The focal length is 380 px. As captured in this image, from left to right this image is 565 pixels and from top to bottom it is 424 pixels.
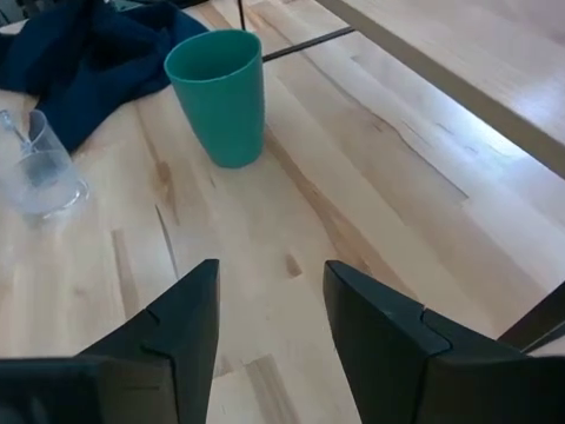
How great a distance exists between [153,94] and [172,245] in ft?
0.76

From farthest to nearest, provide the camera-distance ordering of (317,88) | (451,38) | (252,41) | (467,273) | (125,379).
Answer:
1. (317,88)
2. (252,41)
3. (467,273)
4. (451,38)
5. (125,379)

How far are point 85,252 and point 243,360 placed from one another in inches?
6.62

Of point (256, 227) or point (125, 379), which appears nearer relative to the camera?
point (125, 379)

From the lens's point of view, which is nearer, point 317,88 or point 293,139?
point 293,139

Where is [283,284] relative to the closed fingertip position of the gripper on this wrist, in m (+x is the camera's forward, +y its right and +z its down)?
(0.173, 0.000, 0.035)

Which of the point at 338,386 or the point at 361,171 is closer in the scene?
the point at 338,386

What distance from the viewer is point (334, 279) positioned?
100 millimetres

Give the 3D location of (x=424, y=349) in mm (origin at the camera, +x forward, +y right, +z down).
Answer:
(64, 23, 22)

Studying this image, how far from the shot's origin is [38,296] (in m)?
0.29

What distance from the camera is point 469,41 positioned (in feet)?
0.62

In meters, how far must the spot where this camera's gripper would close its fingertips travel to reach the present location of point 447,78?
0.13

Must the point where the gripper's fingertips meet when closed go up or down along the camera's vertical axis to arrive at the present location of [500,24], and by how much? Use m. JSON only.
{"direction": "up", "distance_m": 0.109}

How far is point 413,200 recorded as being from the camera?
1.046 feet

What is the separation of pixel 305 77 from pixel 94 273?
1.011 ft

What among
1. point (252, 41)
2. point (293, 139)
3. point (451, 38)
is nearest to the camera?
point (451, 38)

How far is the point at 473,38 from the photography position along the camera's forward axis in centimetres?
18.9

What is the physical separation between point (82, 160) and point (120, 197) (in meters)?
0.08

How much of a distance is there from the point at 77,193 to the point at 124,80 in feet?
0.53

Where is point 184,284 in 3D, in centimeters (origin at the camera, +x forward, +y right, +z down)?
(8.4, -2.2, 1.6)

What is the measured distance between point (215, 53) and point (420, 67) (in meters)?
0.20

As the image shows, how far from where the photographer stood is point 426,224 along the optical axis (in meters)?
0.30

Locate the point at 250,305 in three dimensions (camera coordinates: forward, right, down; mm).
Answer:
(274, -24, 67)

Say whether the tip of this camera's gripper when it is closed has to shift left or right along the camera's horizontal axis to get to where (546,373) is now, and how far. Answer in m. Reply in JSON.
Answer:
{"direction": "right", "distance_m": 0.028}

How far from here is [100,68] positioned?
0.46 m

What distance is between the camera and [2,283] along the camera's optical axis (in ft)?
0.98

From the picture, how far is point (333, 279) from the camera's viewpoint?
101mm
